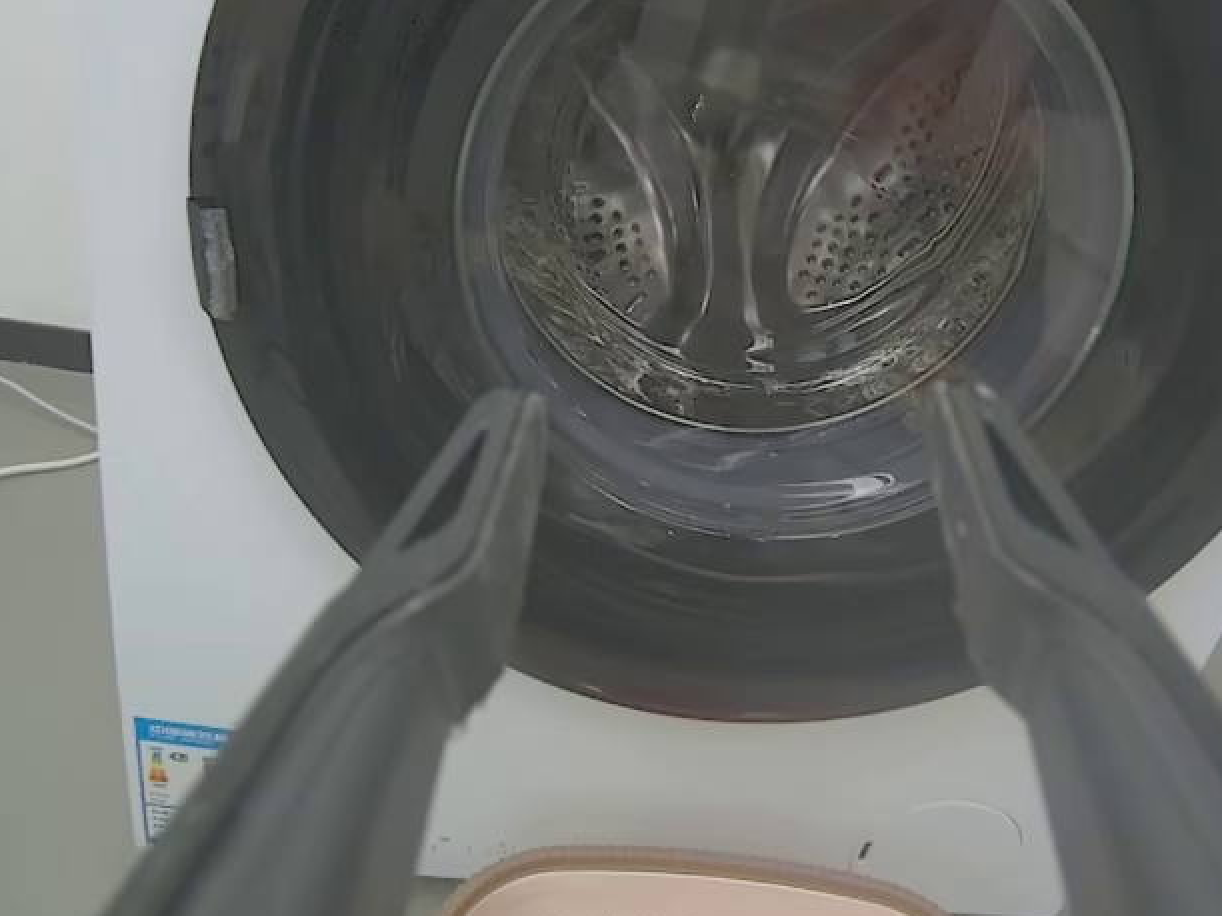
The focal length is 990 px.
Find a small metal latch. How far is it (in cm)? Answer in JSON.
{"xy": [215, 255], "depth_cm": 38.8}
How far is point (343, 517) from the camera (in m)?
0.451
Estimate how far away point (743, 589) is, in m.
0.498
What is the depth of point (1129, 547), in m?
0.483
